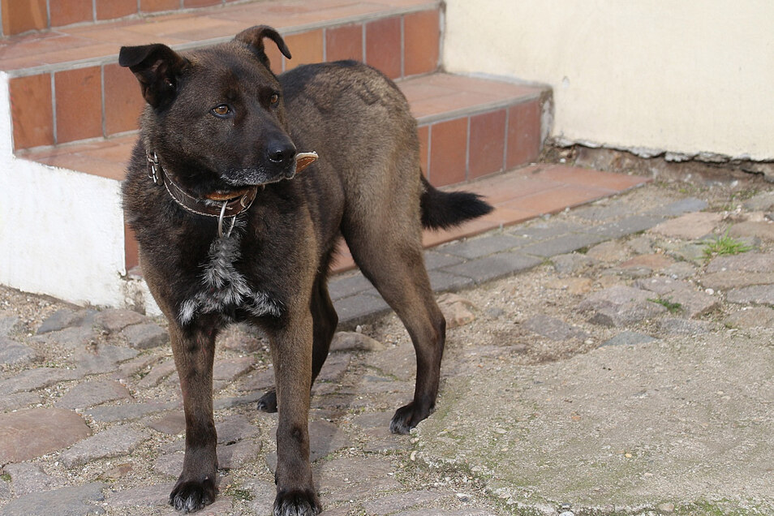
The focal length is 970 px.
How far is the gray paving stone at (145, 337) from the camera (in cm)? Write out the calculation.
Endpoints: (126, 340), (166, 330)
True size ~ 18.3 cm
Size in pixels = sqrt((166 - 126)**2 + (340 - 330)**2) = 41 px
Depth = focal length * true size / size in pixels = 970 * 18.3 / 41 = 433.0 cm
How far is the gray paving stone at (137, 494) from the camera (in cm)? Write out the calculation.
Endpoints: (108, 498), (170, 493)
True size ~ 19.5 cm
Size in pixels = sqrt((170 - 108)**2 + (498 - 493)**2) = 62 px
Depth = focal length * true size / size in pixels = 970 * 19.5 / 62 = 305.1 cm
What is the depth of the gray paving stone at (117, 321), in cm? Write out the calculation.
Endpoints: (96, 317), (144, 320)
True size ~ 22.0 cm
Size in pixels = sqrt((144 - 96)**2 + (320 - 317)**2) = 48 px
Depth = focal length * true size / size in pixels = 970 * 22.0 / 48 = 444.6 cm
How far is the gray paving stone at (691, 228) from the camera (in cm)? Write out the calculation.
Endpoints: (651, 231), (721, 216)
True size ~ 40.0 cm
Size in pixels = sqrt((721 - 651)**2 + (231 - 216)**2) = 72 px
Depth = focal length * true size / size in pixels = 970 * 40.0 / 72 = 538.9 cm
